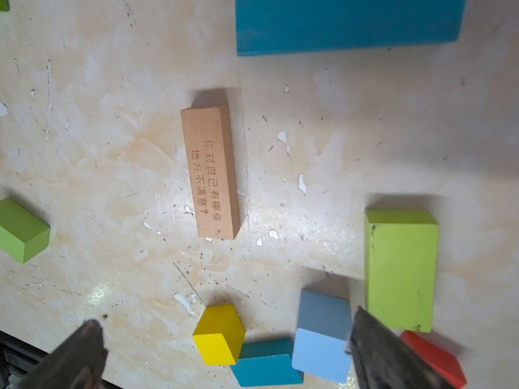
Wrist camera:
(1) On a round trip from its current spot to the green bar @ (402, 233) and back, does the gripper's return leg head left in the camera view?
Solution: Yes.
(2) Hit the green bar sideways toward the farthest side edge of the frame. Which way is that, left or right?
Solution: Left.
